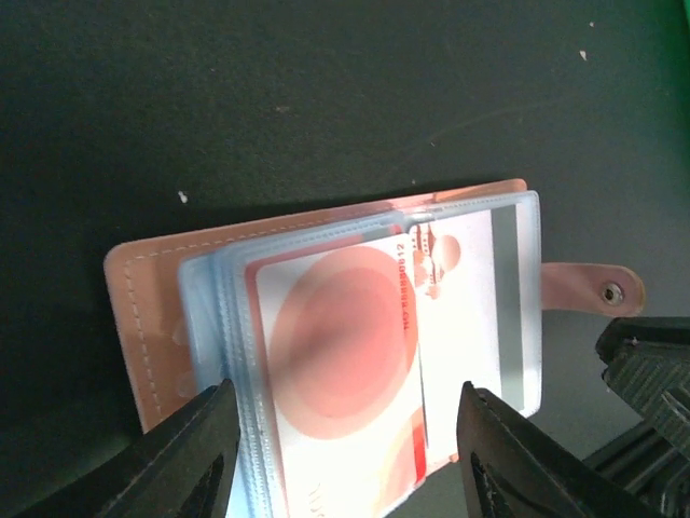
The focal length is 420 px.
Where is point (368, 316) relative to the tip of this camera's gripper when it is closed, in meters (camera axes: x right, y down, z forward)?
(0.006, -0.018, 0.025)

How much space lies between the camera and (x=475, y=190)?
158mm

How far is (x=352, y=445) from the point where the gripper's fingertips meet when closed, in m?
0.031

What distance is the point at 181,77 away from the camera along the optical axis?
9.8cm

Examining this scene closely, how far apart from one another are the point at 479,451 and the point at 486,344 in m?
0.096

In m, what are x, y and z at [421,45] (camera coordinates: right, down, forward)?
(0.025, -0.074, 0.143)

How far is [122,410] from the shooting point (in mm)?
96

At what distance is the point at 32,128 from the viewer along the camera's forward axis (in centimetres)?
8.2

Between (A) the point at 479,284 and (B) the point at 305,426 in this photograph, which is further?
(A) the point at 479,284

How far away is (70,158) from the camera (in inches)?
3.39

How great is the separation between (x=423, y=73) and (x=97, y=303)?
4.78 inches

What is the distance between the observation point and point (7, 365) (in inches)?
3.26

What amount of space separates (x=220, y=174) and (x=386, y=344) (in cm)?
6.7

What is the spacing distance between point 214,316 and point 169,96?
0.169 feet

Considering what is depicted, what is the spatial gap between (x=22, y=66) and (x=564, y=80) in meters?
0.212

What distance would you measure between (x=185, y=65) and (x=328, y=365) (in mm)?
82

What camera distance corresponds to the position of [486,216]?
0.152m

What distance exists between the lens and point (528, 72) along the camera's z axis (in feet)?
0.599

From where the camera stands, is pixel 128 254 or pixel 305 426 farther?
pixel 305 426

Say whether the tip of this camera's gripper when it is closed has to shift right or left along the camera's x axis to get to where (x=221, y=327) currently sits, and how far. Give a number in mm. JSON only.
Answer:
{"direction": "left", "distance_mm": 29}

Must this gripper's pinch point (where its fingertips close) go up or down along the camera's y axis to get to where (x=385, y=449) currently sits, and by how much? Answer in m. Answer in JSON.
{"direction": "down", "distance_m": 0.024}

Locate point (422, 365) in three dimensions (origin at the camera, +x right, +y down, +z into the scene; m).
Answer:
(0.025, 0.034, 0.139)

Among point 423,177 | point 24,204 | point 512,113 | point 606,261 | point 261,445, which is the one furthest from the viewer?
point 606,261

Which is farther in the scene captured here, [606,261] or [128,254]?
[606,261]

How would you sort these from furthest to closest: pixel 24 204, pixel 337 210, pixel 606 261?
pixel 606 261, pixel 337 210, pixel 24 204

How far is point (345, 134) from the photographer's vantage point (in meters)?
0.127

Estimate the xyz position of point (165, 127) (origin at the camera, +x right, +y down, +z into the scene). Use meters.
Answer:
(-0.042, -0.031, 0.097)
